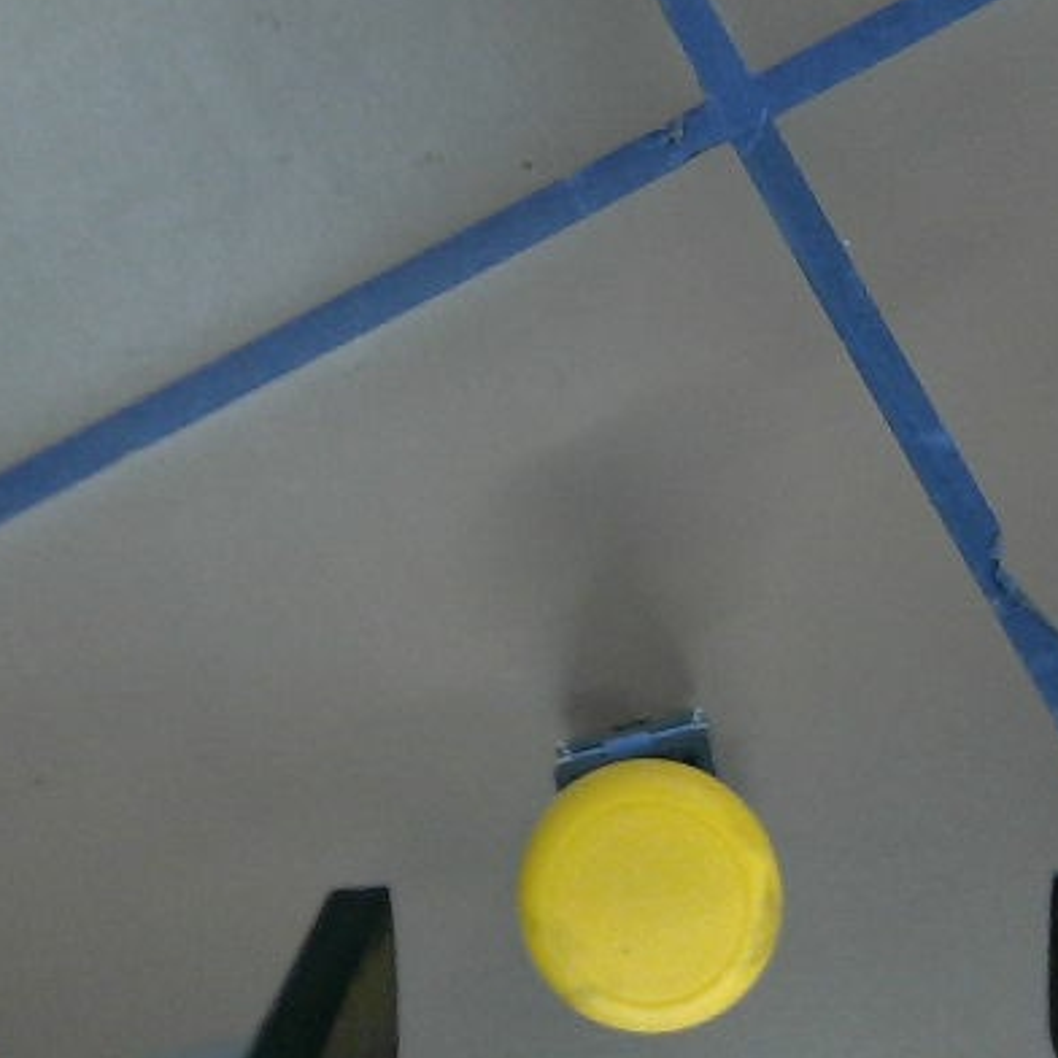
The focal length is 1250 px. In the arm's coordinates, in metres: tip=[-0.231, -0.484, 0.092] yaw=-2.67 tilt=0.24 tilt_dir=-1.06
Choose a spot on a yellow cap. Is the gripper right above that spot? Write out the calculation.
Yellow cap: pixel (651, 873)
Going straight down, the gripper lands at: (709, 893)
Offset right in the picture ≈ -0.008 m
Offset up in the picture ≈ 0.003 m
Picture right, in the arm's axes = (cos(yaw), sin(yaw)) = (cos(-2.67), sin(-2.67)) = (-0.891, -0.454)
Picture up, in the arm's axes = (-sin(yaw), cos(yaw)) = (0.454, -0.891)
Move = offset right · picture right + offset up · picture up = -0.008 · (-0.891, -0.454) + 0.003 · (0.454, -0.891) = (0.008, 0.001) m
Goal = tip + move = (-0.231, -0.484) + (0.008, 0.001) = (-0.223, -0.483) m
Length of the move = √(0.008² + 0.001²) = 0.008 m
Lined up (within 0.02 m)? 0.008 < 0.02, so yes
